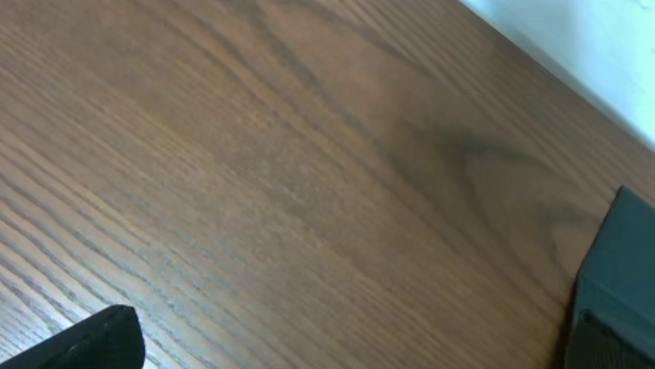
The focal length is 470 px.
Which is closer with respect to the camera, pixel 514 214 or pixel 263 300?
pixel 263 300

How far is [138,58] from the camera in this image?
12.68 inches

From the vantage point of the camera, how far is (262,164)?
1.059 feet

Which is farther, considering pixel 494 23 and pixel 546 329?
pixel 494 23

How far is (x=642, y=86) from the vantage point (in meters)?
0.338

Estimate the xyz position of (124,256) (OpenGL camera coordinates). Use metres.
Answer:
(-0.130, -0.046, -0.306)

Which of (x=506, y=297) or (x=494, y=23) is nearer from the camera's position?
(x=506, y=297)

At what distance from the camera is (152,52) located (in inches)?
12.74

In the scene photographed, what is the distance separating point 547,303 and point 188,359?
0.824 ft

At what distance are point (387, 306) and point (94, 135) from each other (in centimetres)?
22.6

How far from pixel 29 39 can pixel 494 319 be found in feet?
1.218

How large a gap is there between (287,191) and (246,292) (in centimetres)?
7.2

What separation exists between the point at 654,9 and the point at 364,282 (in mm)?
260

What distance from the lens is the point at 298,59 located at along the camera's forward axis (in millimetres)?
335

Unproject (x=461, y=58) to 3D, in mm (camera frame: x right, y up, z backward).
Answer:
(103, 97, -350)

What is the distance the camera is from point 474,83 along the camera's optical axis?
0.348 metres

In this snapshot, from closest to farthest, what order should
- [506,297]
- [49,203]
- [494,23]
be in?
[49,203]
[506,297]
[494,23]

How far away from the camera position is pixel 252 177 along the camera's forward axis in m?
0.321

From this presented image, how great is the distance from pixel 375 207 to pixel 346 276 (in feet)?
0.169

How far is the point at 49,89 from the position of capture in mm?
313

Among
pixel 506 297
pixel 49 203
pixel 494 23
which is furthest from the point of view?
pixel 494 23

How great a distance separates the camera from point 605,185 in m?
0.351

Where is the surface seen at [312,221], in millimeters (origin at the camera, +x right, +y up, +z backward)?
(-10, -25, -322)
